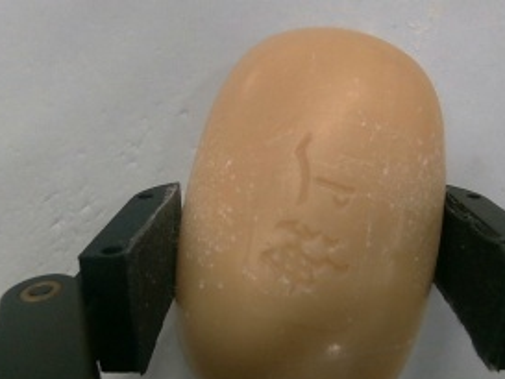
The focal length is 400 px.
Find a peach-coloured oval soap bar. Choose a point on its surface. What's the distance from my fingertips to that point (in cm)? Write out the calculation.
Where the fingertips would meet: at (297, 204), depth ≈ 10.8 cm
Peach-coloured oval soap bar: at (313, 206), depth ≈ 7.3 cm
Ahead = object depth - fingertip depth = 7.3 - 10.8 = -3.5 cm
Right of the fingertips ≈ 0.1 cm
Down from the fingertips ≈ 0.2 cm
Distance = √(ahead² + right² + down²) = √((-3.5)² + 0.1² + 0.2²) = 3.5 cm
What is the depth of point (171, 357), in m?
0.108
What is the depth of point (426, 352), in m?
0.107
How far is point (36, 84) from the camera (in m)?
0.114
